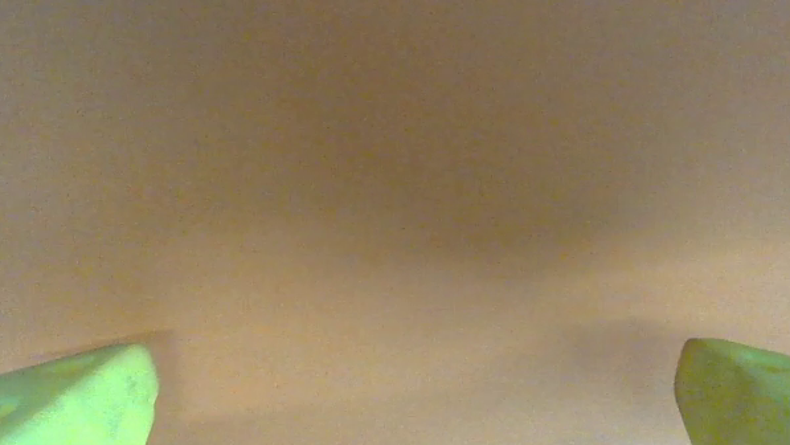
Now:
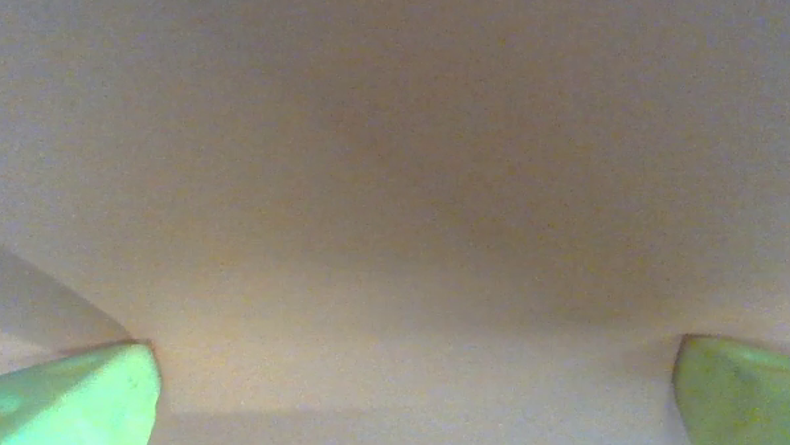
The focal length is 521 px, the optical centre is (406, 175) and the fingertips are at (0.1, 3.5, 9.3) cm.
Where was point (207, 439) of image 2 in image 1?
[201, 437]
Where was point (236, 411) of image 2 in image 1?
[229, 409]
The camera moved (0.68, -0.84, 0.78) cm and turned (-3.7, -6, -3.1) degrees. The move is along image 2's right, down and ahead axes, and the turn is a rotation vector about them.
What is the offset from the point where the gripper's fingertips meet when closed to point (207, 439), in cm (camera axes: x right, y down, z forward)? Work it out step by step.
Same point in image 1: (201, 437)
Lens distortion: small
Corrected for the turn = (201, 437) rotated by (3.7, 6, 3.1) degrees = (255, 379)
Disparity in y = 379 - 439 = -60 px
Pixels from centre = 379 - 175 = 204 px
Depth = (focal length * move down - pixels from centre * move ahead) / disparity = (521 * (-0.84) - 204 * 0.78) / (-60) = (-437.64 - 159.12) / (-60) = -596.76 / (-60) = 9.9 cm
Right of the camera = (x - centre x) * depth / focal length = (207 - 406) * 9.9 / 521 = -3.8 cm
Down from the camera = (y - centre y) * depth / focal length = (439 - 175) * 9.9 / 521 = 5.0 cm
Offset = (right, down, depth) - fingertips = (-3.8, 5.0, 9.9) - (0.1, 3.5, 9.3) = (-3.9, 1.5, 0.6) cm
Between the fingers? maybe
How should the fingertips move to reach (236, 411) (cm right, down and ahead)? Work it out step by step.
Same point in image 1: (229, 409)
Lens distortion: small
Corrected for the turn = (229, 409) rotated by (3.7, 6, 3.1) degrees = (281, 356)
Disparity in y = 356 - 411 = -55 px
Pixels from centre = 356 - 175 = 181 px
Depth = (focal length * move down - pixels from centre * move ahead) / disparity = (521 * (-0.84) - 181 * 0.78) / (-55) = (-437.64 - 141.18) / (-55) = -578.82 / (-55) = 10.5 cm
Right of the camera = (x - centre x) * depth / focal length = (236 - 406) * 10.5 / 521 = -3.4 cm
Down from the camera = (y - centre y) * depth / focal length = (411 - 175) * 10.5 / 521 = 4.8 cm
Offset = (right, down, depth) - fingertips = (-3.4, 4.8, 10.5) - (0.1, 3.5, 9.3) = (-3.5, 1.3, 1.2) cm
Between the fingers? maybe
